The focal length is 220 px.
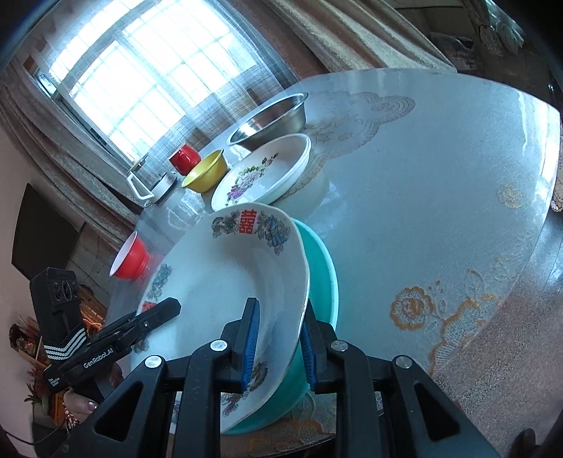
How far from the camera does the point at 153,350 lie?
0.163 metres

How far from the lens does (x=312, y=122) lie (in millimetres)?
354

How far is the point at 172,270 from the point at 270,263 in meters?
0.121

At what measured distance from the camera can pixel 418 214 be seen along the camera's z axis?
0.134 m

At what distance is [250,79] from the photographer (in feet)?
2.925

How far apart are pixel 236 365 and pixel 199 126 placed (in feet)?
3.949

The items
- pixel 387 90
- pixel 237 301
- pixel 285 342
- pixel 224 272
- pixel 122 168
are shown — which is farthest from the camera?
pixel 122 168

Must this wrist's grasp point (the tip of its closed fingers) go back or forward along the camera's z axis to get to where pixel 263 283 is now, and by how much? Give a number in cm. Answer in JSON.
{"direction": "forward", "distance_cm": 3.7}

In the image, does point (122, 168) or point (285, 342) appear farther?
point (122, 168)

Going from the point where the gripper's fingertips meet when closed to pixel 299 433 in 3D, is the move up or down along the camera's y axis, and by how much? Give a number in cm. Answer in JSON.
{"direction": "down", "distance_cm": 7.3}

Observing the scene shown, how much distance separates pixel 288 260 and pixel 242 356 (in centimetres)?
8.0

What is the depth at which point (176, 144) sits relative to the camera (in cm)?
99.0

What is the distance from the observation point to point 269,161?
0.311 metres

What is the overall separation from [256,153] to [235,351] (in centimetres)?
30.9

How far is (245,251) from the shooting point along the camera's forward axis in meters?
0.195

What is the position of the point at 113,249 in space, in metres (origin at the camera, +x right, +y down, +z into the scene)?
(-1.167, 0.019, 1.236)

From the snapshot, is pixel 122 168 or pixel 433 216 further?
pixel 122 168

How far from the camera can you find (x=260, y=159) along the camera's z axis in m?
0.321

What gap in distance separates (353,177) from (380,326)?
14.7 centimetres

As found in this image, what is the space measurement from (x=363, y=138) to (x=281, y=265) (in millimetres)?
199

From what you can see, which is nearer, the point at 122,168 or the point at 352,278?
the point at 352,278

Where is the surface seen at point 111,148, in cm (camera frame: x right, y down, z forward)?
(-95.0, -57.1, 87.9)

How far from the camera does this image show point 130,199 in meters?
0.954

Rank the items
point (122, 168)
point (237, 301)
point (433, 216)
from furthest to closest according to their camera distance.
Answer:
point (122, 168) → point (237, 301) → point (433, 216)

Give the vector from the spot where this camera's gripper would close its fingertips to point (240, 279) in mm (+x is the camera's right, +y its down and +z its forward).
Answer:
(-33, -9, 58)

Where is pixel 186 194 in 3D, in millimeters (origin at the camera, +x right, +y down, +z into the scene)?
(-237, -139, 525)

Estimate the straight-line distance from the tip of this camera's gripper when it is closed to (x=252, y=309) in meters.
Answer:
0.023
